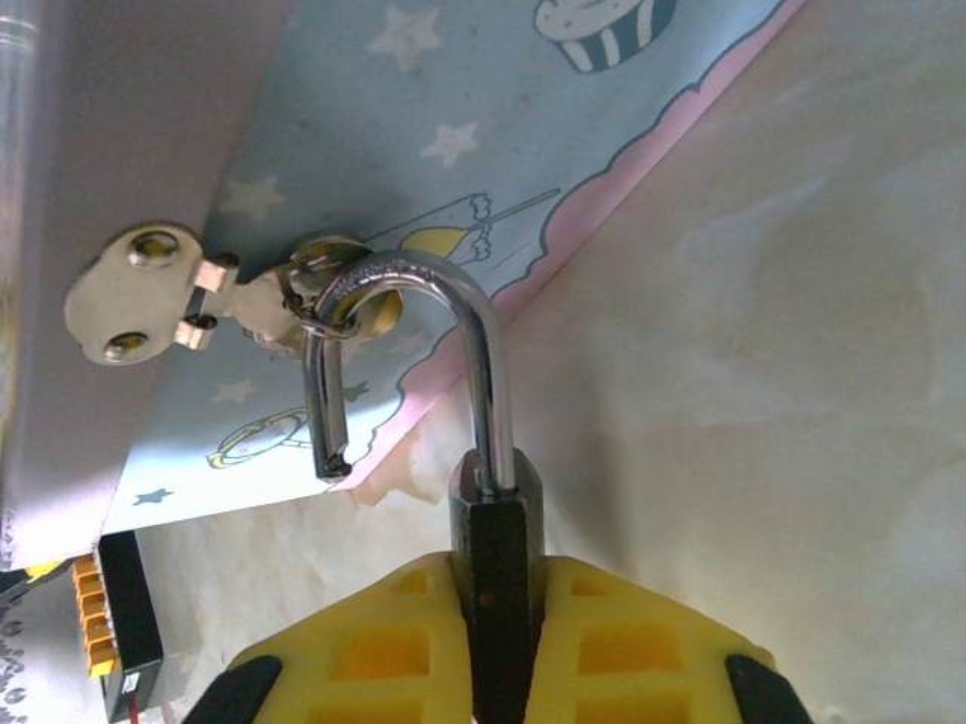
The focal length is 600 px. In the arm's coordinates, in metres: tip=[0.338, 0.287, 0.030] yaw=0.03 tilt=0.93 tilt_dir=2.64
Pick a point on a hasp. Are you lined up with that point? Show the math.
Hasp: at (323, 294)
Where the gripper would land if it went straight down: (564, 564)
Offset right in the picture ≈ -0.001 m
Offset up in the picture ≈ 0.045 m
Picture right, in the arm's axes = (cos(yaw), sin(yaw)) = (cos(0.03), sin(0.03)) = (1.000, 0.030)
Picture up, in the arm's axes = (-sin(yaw), cos(yaw)) = (-0.030, 1.000)
Move = offset right × picture right + offset up × picture up = -0.001 × (1.000, 0.030) + 0.045 × (-0.030, 1.000) = (-0.002, 0.045) m
Goal = tip + move = (0.338, 0.287) + (-0.002, 0.045) = (0.336, 0.332) m
Length of the move = √((-0.002)² + 0.045²) = 0.045 m
Lined up (within 0.02 m)? 0.045 ≥ 0.02, so no
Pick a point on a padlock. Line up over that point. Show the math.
Padlock: at (497, 549)
Where the gripper would land if it went straight down: (564, 564)
Offset right in the picture ≈ 0.014 m (as if seen from straight overhead; perspective puts the point's pixel left of the landing spot)
Offset up in the picture ≈ 0.013 m
Picture right, in the arm's axes = (cos(yaw), sin(yaw)) = (cos(0.03), sin(0.03)) = (1.000, 0.030)
Picture up, in the arm's axes = (-sin(yaw), cos(yaw)) = (-0.030, 1.000)
Move = offset right × picture right + offset up × picture up = 0.014 × (1.000, 0.030) + 0.013 × (-0.030, 1.000) = (0.014, 0.013) m
Goal = tip + move = (0.338, 0.287) + (0.014, 0.013) = (0.352, 0.300) m
Length of the move = √(0.014² + 0.013²) = 0.019 m
Lined up to begin with (within 0.02 m)? 0.019 < 0.02, so yes
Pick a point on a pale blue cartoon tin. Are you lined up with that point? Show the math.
Pale blue cartoon tin: at (376, 136)
Where the gripper would land if it went straight down: (564, 564)
Offset right in the picture ≈ 0.013 m (as if seen from straight overhead; perspective puts the point's pixel left of the landing spot)
Offset up in the picture ≈ 0.061 m
Picture right, in the arm's axes = (cos(yaw), sin(yaw)) = (cos(0.03), sin(0.03)) = (1.000, 0.030)
Picture up, in the arm's axes = (-sin(yaw), cos(yaw)) = (-0.030, 1.000)
Move = offset right × picture right + offset up × picture up = 0.013 × (1.000, 0.030) + 0.061 × (-0.030, 1.000) = (0.011, 0.061) m
Goal = tip + move = (0.338, 0.287) + (0.011, 0.061) = (0.349, 0.348) m
Length of the move = √(0.011² + 0.061²) = 0.062 m
Lined up (within 0.02 m)? 0.062 ≥ 0.02, so no
